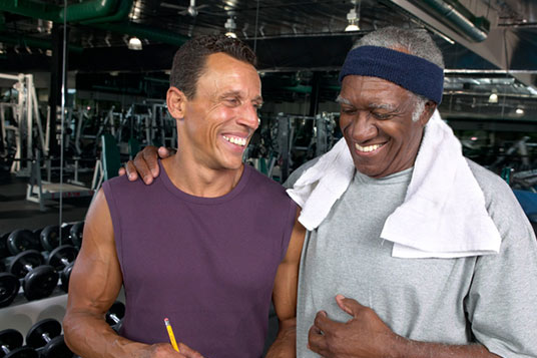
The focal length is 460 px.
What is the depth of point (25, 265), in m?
3.527
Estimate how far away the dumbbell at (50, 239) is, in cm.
414.6
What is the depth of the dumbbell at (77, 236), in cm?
418.4
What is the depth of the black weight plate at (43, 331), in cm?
281.1
